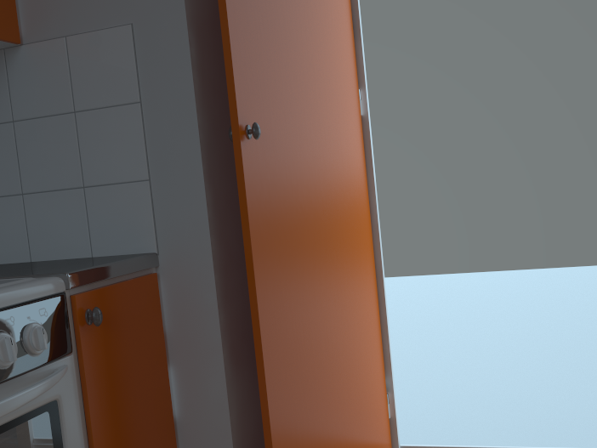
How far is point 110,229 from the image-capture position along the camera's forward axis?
1.86 metres

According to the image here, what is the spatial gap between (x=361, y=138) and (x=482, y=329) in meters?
7.85

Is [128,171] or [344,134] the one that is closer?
[128,171]

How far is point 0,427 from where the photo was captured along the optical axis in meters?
1.28

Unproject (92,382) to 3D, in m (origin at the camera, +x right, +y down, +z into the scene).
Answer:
(-0.42, 0.32, 1.53)

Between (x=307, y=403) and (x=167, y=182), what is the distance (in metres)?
0.68

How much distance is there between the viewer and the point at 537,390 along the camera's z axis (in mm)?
6936

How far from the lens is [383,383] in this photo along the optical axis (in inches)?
100

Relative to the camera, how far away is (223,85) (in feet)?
6.33

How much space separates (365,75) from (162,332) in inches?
46.7

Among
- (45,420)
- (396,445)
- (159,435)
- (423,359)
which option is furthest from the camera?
(423,359)

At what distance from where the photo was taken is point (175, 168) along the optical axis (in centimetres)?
180

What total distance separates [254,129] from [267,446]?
0.74m

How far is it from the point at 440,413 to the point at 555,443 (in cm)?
118

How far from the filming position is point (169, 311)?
1.83 metres

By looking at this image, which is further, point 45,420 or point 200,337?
point 200,337

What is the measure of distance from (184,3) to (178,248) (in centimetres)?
57

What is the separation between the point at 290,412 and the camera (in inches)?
73.3

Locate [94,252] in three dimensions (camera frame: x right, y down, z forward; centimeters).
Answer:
(-51, 7, 188)

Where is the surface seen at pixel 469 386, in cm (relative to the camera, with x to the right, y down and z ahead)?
(166, 158, 729)

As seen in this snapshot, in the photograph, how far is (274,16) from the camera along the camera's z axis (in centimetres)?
194

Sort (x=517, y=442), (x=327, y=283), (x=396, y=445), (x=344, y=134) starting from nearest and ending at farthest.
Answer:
(x=327, y=283) → (x=344, y=134) → (x=396, y=445) → (x=517, y=442)

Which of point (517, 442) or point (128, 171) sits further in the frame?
point (517, 442)
